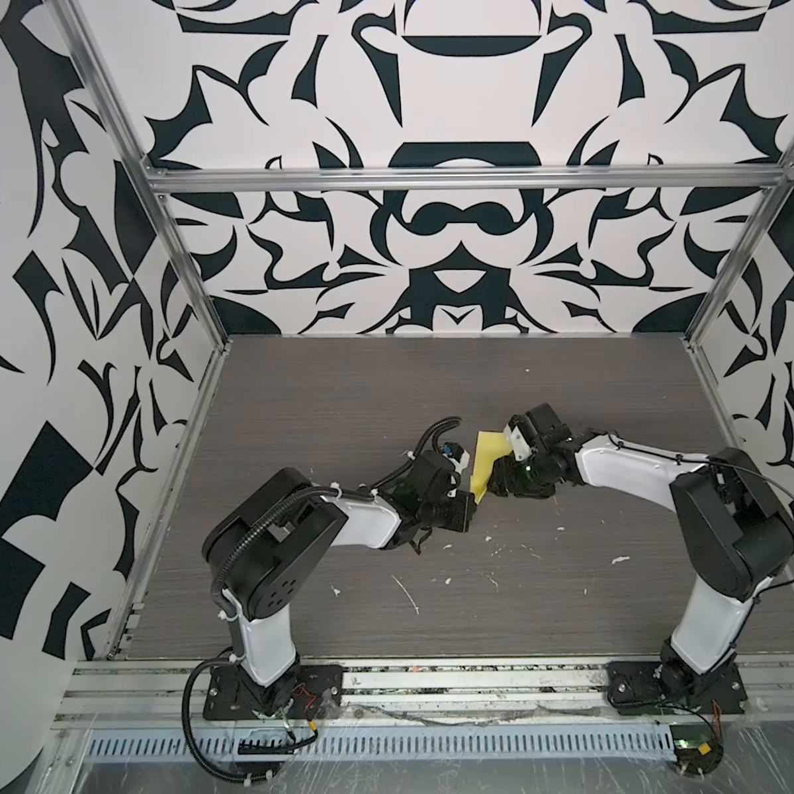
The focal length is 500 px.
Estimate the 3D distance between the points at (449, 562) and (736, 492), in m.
0.499
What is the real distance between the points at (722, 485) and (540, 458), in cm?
29.7
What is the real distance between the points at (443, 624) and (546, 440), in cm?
35.1
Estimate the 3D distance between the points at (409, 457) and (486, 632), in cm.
31.9
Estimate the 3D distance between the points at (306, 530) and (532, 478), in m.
0.437
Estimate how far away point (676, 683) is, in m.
0.661
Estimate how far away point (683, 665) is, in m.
0.657
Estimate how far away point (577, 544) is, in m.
0.906
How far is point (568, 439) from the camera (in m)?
0.734
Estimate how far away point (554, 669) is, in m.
0.789
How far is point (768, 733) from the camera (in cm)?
72.2
